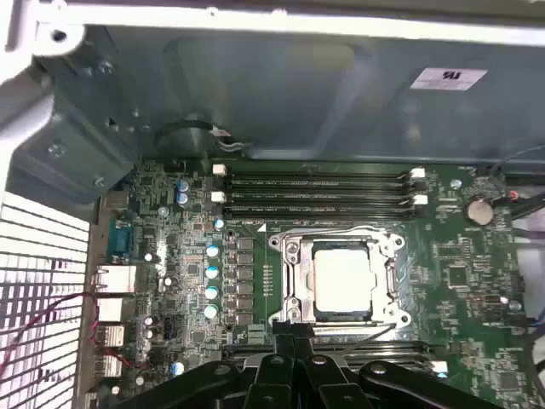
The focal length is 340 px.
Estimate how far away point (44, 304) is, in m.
0.163
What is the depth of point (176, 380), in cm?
10.2
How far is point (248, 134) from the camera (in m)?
0.231
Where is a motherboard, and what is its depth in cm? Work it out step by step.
Pixel: (226, 247)
Opposite edges: (103, 276), (522, 287)
Size in pixels = sqrt((522 - 103)^2 + (287 - 276)^2) = 419 px
Real size: about 30.2 cm
Depth = focal length * real size / size in pixels = 340 * 30.2 / 419 = 24.5 cm
